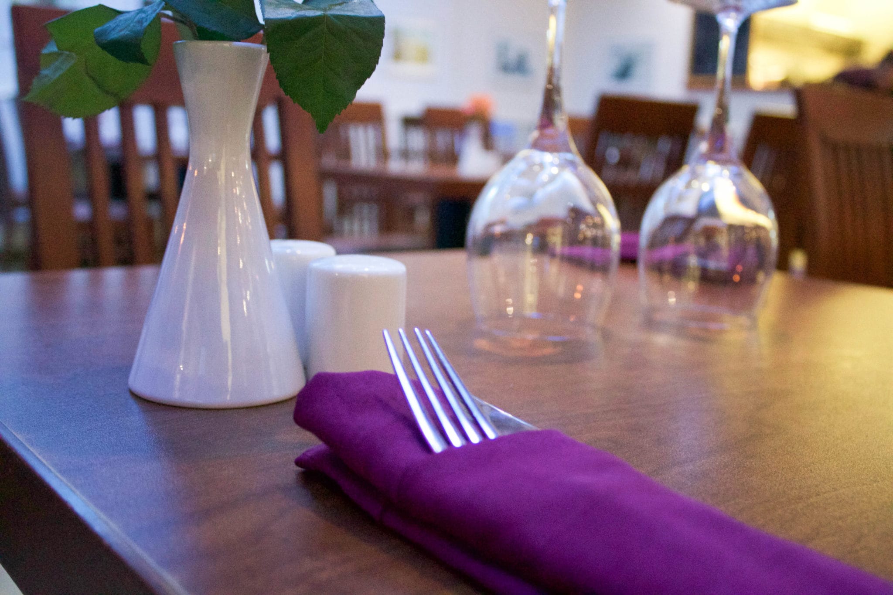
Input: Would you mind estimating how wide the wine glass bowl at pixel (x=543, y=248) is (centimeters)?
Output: 8.3 cm
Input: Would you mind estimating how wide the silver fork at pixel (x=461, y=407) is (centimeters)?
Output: 2.3 cm
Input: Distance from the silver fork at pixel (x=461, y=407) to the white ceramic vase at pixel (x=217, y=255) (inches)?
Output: 4.8 in
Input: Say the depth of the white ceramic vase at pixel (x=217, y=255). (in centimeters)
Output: 49.4 cm
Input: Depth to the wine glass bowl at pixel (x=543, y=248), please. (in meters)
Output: 0.655 m
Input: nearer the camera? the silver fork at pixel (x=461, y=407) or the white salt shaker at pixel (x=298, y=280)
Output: the silver fork
